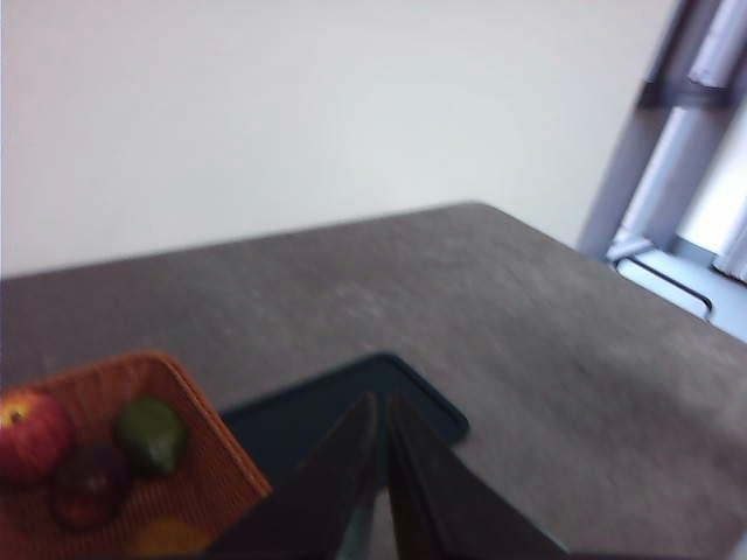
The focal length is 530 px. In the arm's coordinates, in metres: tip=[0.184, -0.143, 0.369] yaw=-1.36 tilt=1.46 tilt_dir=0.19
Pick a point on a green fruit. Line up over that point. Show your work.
Green fruit: at (148, 431)
Going straight down, the gripper lands: below the image
Offset right in the image ≈ -0.164 m
Offset up in the image ≈ 0.252 m
Image right, in the arm's axes = (cos(yaw), sin(yaw)) = (cos(-1.36), sin(-1.36)) = (0.209, -0.978)
Image up, in the arm's axes = (-sin(yaw), cos(yaw)) = (0.978, 0.209)
Move = offset right × image right + offset up × image up = -0.164 × (0.209, -0.978) + 0.252 × (0.978, 0.209) = (0.212, 0.213) m
New position = tip + move = (0.184, -0.143) + (0.212, 0.213) = (0.396, 0.070) m
Distance to move = √(0.212² + 0.213²) = 0.301 m
Lined up to begin with (within 0.02 m)? 0.301 ≥ 0.02, so no
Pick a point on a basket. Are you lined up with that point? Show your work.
Basket: at (216, 484)
Going straight down, the gripper lands: below the image
Offset right in the image ≈ -0.100 m
Offset up in the image ≈ 0.230 m
Image right, in the arm's axes = (cos(yaw), sin(yaw)) = (cos(-1.36), sin(-1.36)) = (0.209, -0.978)
Image up, in the arm's axes = (-sin(yaw), cos(yaw)) = (0.978, 0.209)
Move = offset right × image right + offset up × image up = -0.100 × (0.209, -0.978) + 0.230 × (0.978, 0.209) = (0.204, 0.146) m
New position = tip + move = (0.184, -0.143) + (0.204, 0.146) = (0.388, 0.003) m
Distance to move = √(0.204² + 0.146²) = 0.251 m
Lined up (within 0.02 m)? 0.251 ≥ 0.02, so no
